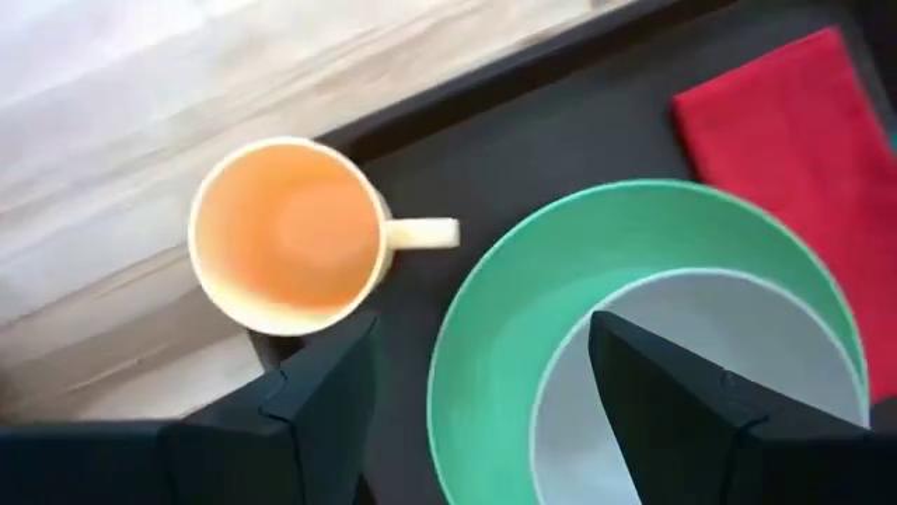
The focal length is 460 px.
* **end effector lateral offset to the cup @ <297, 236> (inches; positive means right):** -4
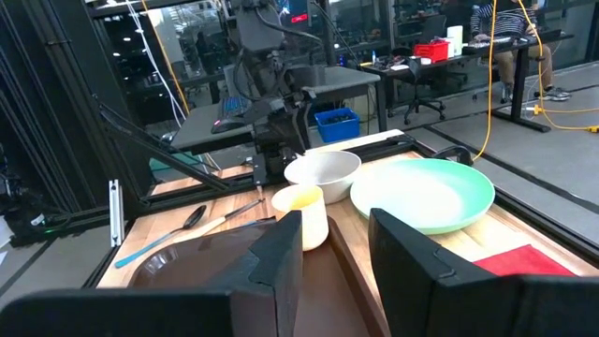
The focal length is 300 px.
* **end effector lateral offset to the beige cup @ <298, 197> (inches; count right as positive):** -1
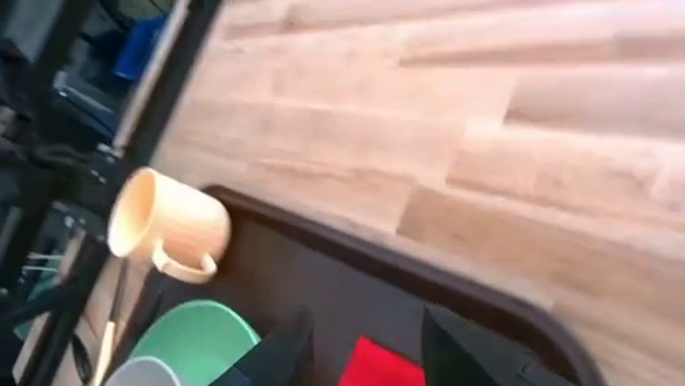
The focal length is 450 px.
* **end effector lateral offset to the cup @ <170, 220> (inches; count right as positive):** -6
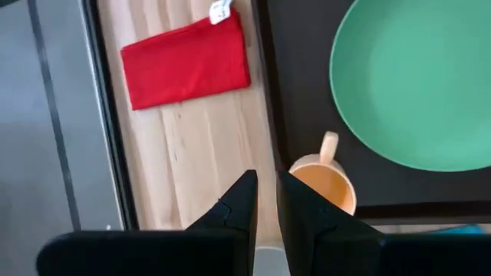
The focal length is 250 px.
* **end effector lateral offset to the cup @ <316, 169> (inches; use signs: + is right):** 3
